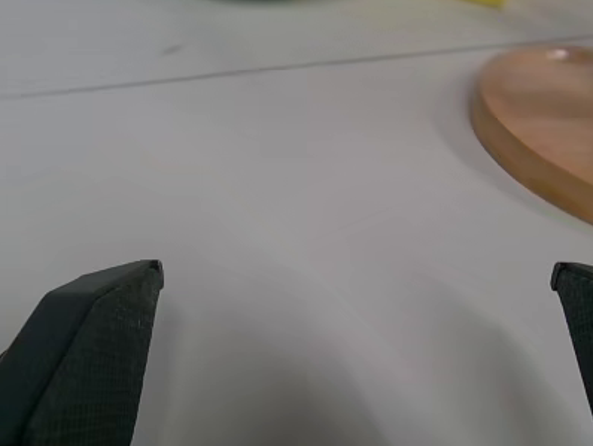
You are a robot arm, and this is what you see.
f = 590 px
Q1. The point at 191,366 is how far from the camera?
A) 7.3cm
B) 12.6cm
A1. B

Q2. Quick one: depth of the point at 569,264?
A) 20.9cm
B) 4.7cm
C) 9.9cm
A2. C

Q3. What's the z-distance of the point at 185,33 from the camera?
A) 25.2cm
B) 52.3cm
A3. A

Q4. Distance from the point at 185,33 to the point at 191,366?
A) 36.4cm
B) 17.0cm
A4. B

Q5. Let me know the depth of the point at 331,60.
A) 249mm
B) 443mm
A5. A

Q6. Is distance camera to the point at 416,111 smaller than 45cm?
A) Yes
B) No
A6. A

